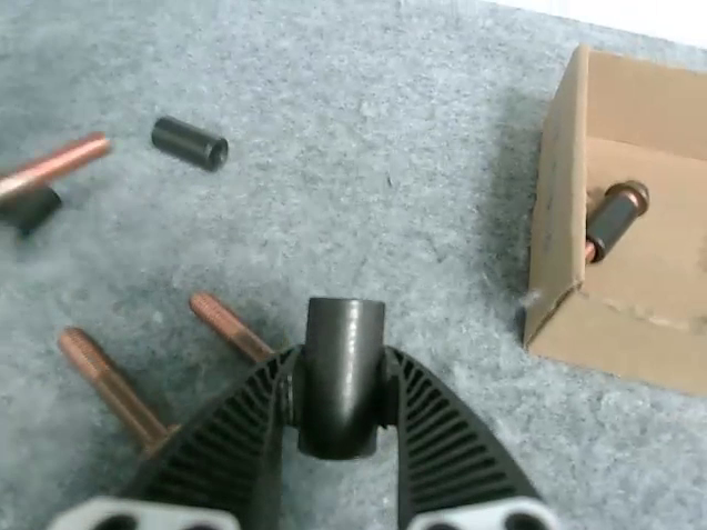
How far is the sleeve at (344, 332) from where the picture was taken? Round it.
~0.12 meters
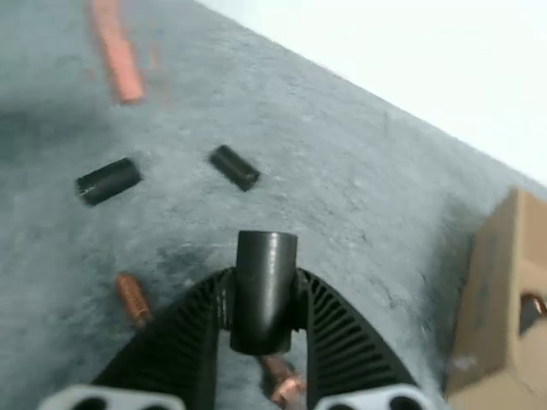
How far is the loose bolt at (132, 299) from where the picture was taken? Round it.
~0.19 meters
